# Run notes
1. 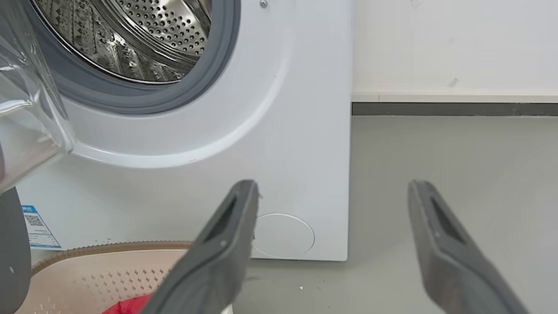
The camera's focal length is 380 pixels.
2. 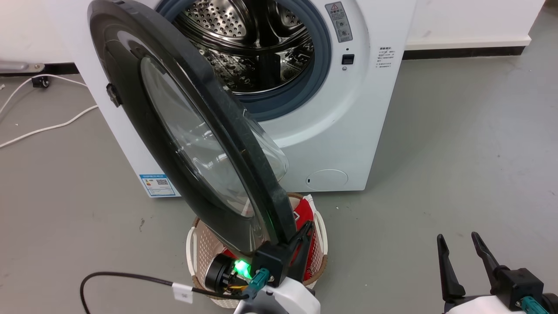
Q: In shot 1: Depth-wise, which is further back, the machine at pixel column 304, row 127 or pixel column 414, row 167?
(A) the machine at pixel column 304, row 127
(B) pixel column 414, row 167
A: (B) pixel column 414, row 167
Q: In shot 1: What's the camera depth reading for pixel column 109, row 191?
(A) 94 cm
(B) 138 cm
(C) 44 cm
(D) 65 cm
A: (D) 65 cm
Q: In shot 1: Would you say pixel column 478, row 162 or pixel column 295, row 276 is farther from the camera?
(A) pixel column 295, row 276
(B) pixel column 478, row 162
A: (B) pixel column 478, row 162
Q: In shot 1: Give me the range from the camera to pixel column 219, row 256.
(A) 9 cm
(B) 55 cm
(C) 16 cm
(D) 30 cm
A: (A) 9 cm
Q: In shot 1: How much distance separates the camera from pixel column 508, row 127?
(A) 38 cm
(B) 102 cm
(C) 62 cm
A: (B) 102 cm
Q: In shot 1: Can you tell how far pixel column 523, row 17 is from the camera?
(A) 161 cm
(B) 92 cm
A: (B) 92 cm
